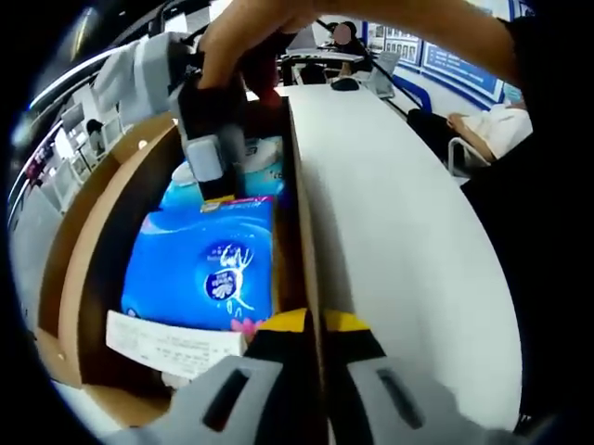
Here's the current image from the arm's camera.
**Question:** Say the depth of the bright blue tissue pack at (x=218, y=264). Roughly is fine.
**Answer:** About 10 centimeters from the camera.

**Question:** What is the depth value of the white paper slip at (x=172, y=343)? Roughly is fine.
**Answer:** 7 centimeters, roughly.

**Question:** What's the camera's distance to the spot at pixel (x=293, y=88)? Roughly is fine.
**Answer:** Approximately 53 centimeters.

**Question:** What's the camera's distance to the spot at pixel (x=438, y=289)? Roughly is fine.
**Answer:** 15 centimeters from the camera.

**Question:** I need to know if the white table at (x=399, y=240) is closer than 10 centimeters to the camera. Return a boolean.
**Answer:** False

